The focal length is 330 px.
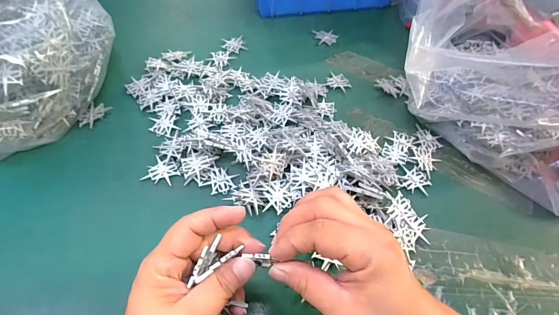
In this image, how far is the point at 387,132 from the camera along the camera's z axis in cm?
40.2

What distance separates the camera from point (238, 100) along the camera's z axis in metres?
0.418

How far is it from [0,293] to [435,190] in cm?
42.8

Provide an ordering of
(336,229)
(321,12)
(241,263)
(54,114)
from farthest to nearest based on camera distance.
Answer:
(321,12)
(54,114)
(241,263)
(336,229)

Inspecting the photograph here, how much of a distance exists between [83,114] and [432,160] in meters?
0.415

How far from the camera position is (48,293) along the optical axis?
0.285m

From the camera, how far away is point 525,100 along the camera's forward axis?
1.200 ft

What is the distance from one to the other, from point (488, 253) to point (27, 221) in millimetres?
454

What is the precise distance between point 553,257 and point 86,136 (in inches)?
20.22

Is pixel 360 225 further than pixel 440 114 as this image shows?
No

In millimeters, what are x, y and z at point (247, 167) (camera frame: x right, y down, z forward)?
(-34, 11, 354)

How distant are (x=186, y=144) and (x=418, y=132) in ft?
0.909

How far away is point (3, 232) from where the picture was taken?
0.311 metres

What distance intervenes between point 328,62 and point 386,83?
0.088m

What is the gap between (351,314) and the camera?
199mm

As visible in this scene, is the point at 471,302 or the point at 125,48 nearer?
the point at 471,302

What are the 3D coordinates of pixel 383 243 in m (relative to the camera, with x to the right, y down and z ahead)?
(0.062, 0.051, 0.196)

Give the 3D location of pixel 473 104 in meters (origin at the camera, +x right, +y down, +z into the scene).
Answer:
(0.223, -0.061, 0.378)

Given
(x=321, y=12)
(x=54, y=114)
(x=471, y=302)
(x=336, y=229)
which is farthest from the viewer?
(x=321, y=12)

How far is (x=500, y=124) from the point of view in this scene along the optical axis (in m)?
0.369

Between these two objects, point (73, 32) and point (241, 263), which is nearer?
point (241, 263)

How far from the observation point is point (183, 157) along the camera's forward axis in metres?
0.357

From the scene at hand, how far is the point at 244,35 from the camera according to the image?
1.616ft
